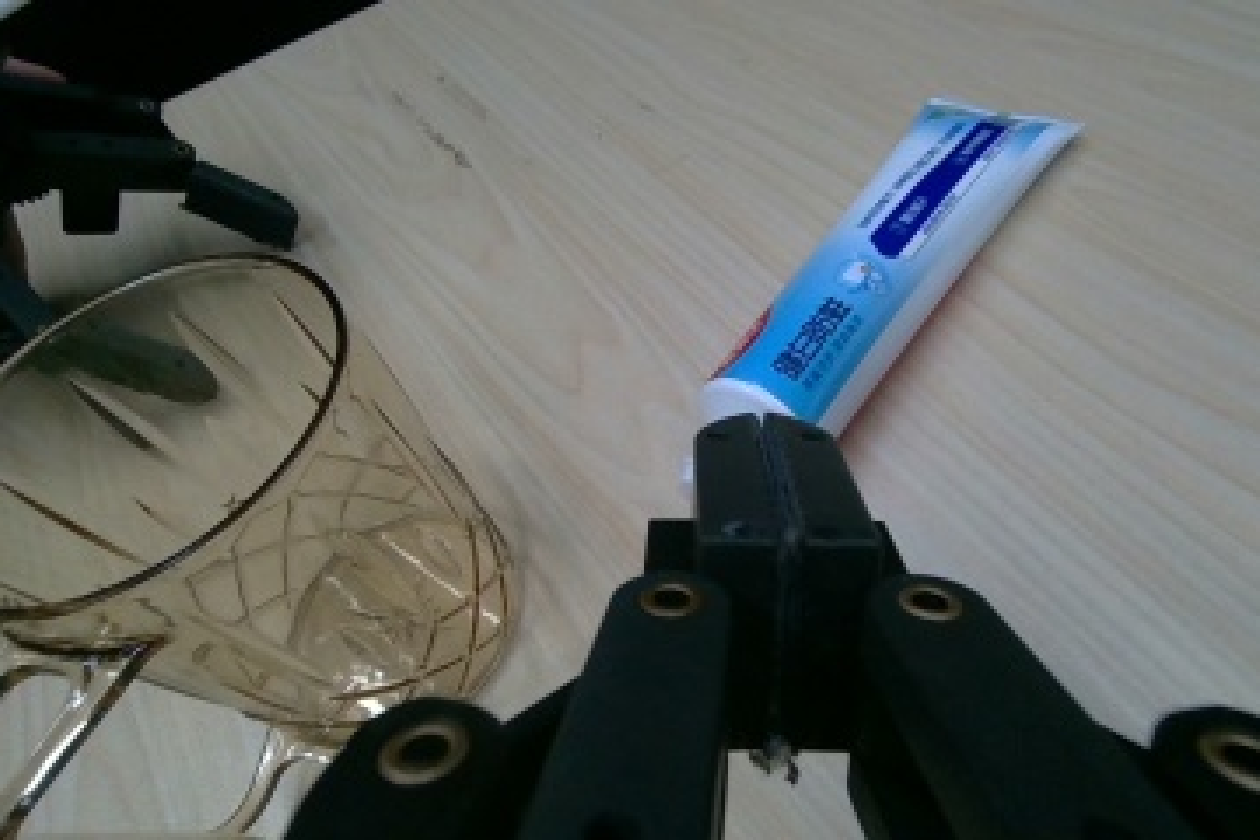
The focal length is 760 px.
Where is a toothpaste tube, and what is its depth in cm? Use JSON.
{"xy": [803, 369], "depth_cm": 19.9}
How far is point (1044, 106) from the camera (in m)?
0.298
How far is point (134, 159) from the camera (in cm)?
28.3
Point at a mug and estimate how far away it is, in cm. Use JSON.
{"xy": [222, 537], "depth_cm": 11.8}
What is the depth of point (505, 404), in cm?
25.4
